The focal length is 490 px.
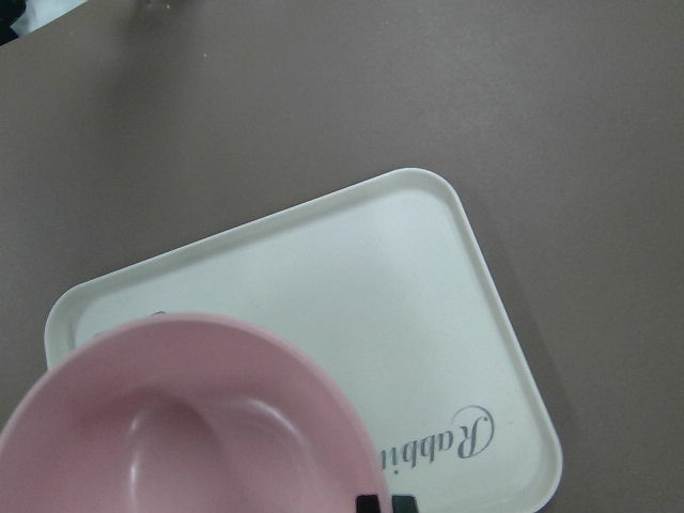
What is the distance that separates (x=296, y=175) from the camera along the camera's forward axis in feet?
1.181

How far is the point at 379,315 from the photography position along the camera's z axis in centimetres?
32.4

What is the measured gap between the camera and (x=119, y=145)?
0.395 m

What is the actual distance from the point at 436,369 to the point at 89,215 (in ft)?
0.940

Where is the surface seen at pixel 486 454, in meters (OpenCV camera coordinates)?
(0.085, 0.118, 0.293)

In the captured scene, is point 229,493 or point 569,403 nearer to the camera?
point 229,493

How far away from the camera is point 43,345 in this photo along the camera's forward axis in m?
0.366

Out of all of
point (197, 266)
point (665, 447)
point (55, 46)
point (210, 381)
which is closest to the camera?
point (210, 381)

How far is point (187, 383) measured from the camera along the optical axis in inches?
8.61

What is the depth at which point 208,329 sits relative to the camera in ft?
0.660

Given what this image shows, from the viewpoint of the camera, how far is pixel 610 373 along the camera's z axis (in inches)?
11.47

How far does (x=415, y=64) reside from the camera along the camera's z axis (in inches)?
14.29

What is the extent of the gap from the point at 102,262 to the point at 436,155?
260 mm

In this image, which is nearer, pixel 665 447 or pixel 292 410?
pixel 292 410

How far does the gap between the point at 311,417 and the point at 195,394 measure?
54mm

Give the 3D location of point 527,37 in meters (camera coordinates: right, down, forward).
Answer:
(0.131, -0.155, 0.351)

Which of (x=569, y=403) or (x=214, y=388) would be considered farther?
(x=569, y=403)

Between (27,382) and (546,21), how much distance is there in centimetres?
45.8

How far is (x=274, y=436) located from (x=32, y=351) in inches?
9.62

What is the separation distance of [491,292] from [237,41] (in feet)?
0.912

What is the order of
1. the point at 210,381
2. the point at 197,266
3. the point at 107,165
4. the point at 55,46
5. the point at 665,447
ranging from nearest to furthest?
1. the point at 210,381
2. the point at 665,447
3. the point at 197,266
4. the point at 107,165
5. the point at 55,46

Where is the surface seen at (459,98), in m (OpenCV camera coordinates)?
(0.082, -0.111, 0.350)

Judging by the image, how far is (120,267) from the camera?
1.213ft
